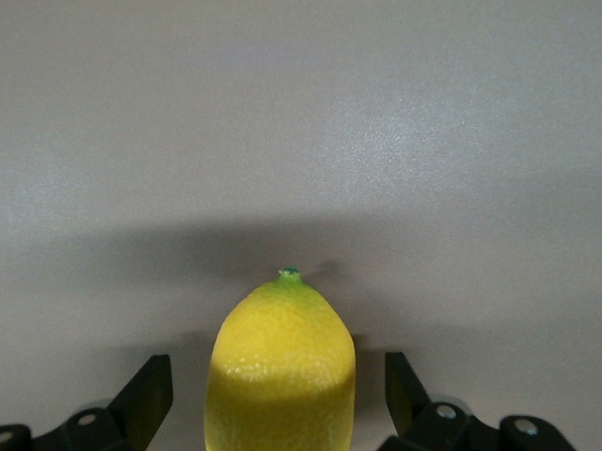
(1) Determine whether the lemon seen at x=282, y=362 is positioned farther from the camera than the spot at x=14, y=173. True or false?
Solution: false
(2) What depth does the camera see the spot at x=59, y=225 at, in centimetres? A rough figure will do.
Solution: 17 cm or so.
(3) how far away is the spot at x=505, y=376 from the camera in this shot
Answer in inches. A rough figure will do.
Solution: Looks like 6 in.
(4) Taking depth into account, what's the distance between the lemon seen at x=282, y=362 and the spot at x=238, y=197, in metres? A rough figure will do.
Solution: Around 0.08 m, point to point.
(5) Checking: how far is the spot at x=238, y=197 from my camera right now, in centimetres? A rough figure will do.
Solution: Its depth is about 16 cm.
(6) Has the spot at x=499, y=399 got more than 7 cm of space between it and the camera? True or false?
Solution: true
